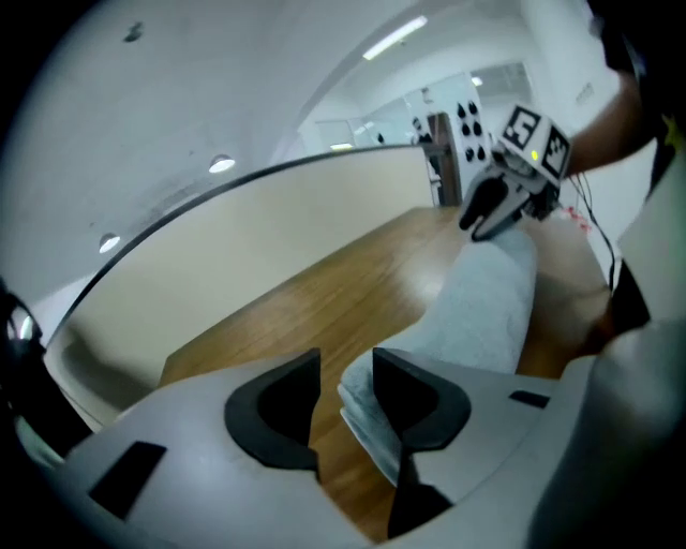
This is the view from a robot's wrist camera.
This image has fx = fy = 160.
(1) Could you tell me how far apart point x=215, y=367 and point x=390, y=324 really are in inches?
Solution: 11.7
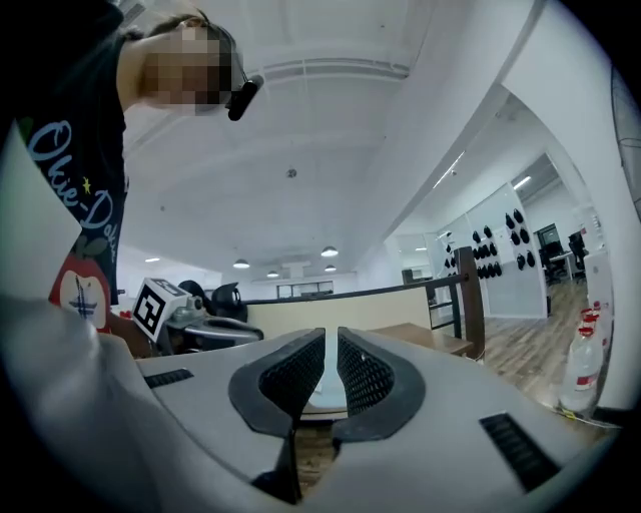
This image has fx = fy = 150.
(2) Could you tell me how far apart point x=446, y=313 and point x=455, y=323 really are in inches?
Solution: 5.1
